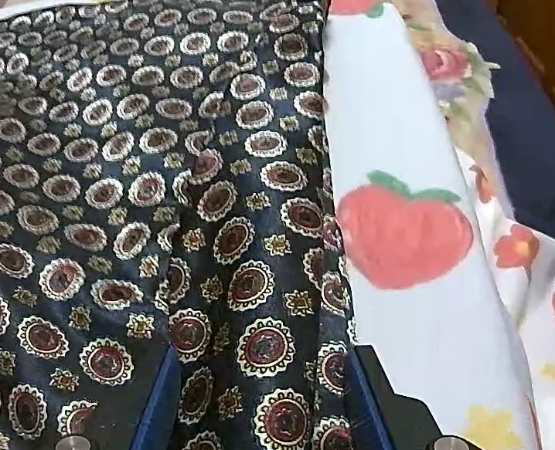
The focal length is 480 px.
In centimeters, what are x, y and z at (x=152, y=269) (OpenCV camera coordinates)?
(-4.1, 1.5, 15.3)

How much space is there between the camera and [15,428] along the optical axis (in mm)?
114

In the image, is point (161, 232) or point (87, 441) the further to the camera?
point (161, 232)

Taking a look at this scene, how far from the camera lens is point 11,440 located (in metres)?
0.112

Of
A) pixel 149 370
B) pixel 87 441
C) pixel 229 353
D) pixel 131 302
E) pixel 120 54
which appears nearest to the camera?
pixel 87 441

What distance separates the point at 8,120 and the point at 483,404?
23.7 centimetres

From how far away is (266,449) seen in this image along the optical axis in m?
0.104

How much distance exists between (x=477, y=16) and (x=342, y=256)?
1.018 metres

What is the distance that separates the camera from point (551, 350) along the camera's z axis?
38.1 centimetres

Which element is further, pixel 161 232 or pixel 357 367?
pixel 161 232

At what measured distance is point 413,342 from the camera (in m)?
0.139

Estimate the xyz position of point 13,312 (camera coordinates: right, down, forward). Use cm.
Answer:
(-8.3, 2.7, 13.3)

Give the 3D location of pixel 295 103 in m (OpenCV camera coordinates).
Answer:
(0.008, -0.049, 0.191)

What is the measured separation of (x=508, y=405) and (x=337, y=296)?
62 millimetres

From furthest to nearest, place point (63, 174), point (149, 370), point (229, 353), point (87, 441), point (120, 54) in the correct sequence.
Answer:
point (120, 54) > point (63, 174) > point (229, 353) > point (149, 370) > point (87, 441)

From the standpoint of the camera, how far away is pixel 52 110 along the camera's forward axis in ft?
0.705

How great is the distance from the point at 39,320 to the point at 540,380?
392 millimetres

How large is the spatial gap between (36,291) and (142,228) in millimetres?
44

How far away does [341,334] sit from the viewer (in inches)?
5.13

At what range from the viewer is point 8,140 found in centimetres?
19.6

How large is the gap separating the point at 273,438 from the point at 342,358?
31mm

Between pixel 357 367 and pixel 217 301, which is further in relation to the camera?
pixel 217 301

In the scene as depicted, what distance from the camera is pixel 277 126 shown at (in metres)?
0.181
